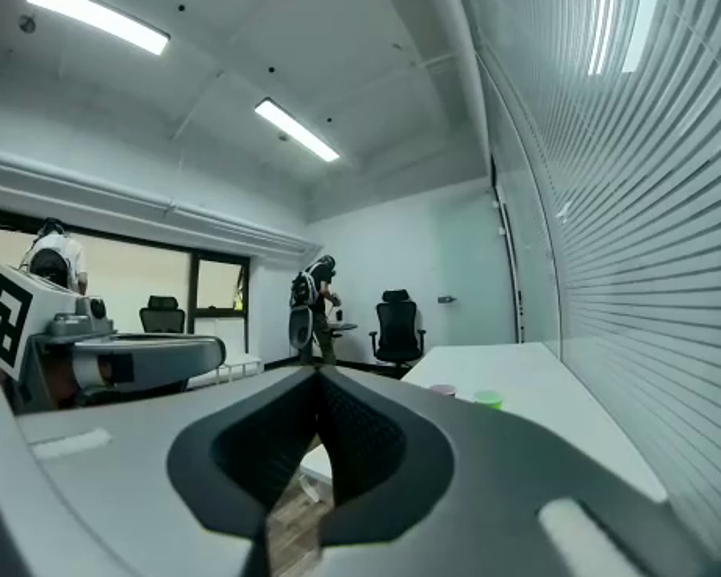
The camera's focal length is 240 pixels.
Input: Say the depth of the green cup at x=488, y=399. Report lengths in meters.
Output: 0.50 m
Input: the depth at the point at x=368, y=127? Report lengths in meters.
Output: 3.04 m
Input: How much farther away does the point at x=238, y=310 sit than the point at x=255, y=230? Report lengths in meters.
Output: 0.54 m
